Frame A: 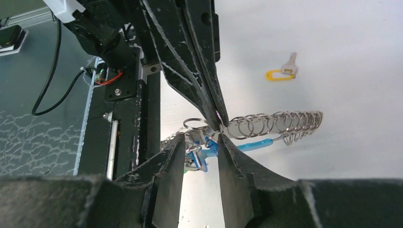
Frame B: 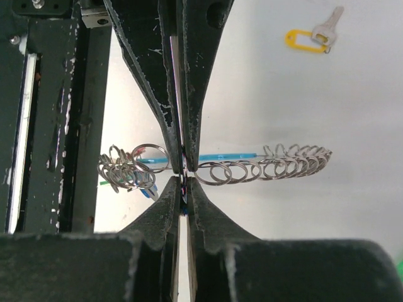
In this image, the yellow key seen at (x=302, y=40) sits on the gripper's right.
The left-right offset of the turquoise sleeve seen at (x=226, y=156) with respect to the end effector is 4.7cm right.
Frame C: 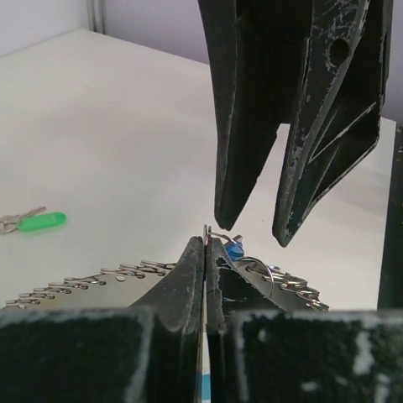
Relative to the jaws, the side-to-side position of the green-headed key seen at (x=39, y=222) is 17.6cm left.
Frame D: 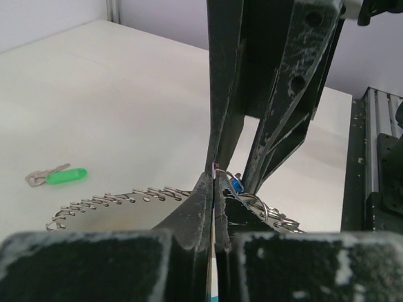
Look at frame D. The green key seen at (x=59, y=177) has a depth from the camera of 37.2cm.
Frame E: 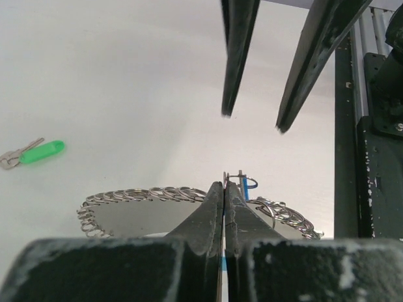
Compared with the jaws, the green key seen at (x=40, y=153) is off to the left.
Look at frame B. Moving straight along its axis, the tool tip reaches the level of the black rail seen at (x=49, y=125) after 14.2cm.
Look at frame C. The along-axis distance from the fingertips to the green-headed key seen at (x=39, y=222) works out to 14.4cm.
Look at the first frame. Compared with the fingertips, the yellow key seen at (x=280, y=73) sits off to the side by 14.3cm right.
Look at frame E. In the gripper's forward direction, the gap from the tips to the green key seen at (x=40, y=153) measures 12.9cm.
